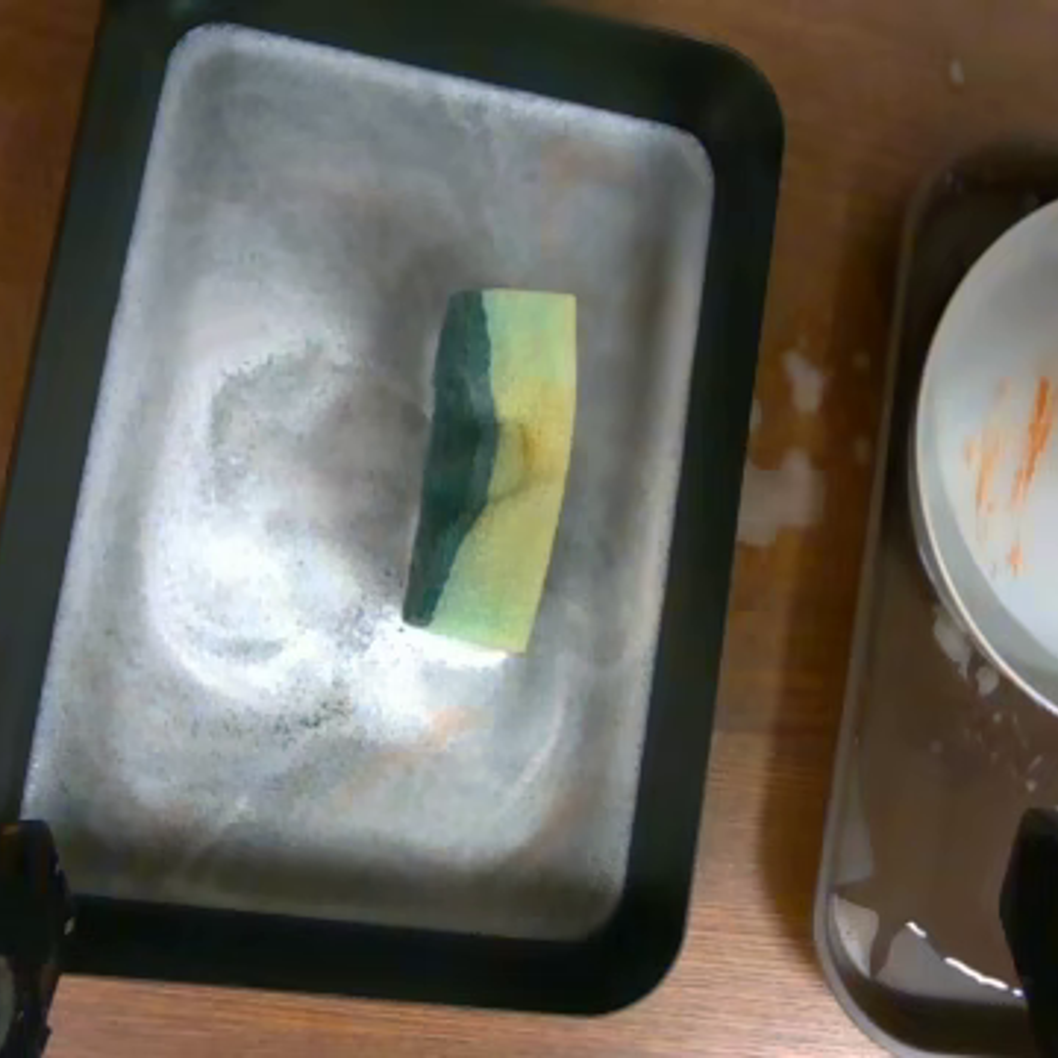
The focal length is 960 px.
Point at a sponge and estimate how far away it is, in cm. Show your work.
Pixel: (504, 348)
Edges: (473, 640), (516, 293)
Size in pixels = sqrt((516 - 473)**2 + (640 - 293)**2) = 350 px
Physical size ~ 8.9 cm
Depth = focal length * physical size / size in pixels = 960 * 8.9 / 350 = 24.4 cm
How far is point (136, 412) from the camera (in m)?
0.271
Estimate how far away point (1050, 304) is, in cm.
33.0
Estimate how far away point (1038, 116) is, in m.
0.339
